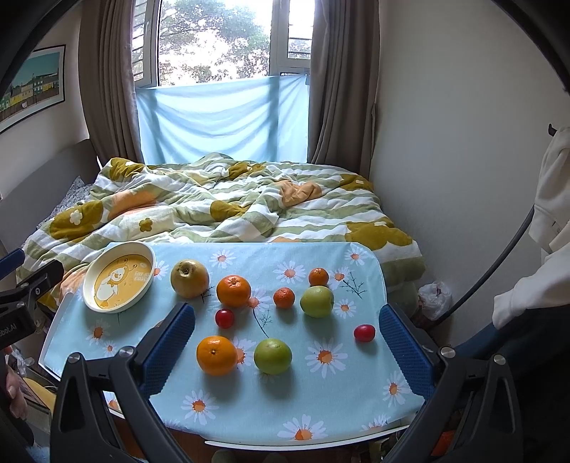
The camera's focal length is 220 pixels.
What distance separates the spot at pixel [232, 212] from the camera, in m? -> 0.848 metres
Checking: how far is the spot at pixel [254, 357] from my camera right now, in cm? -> 26.6 centimetres
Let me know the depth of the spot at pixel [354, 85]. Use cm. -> 108.1 centimetres
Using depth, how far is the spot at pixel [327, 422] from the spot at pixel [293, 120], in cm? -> 164.0 centimetres
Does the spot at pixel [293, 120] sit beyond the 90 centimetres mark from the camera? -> Yes
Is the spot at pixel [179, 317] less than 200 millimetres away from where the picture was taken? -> Yes
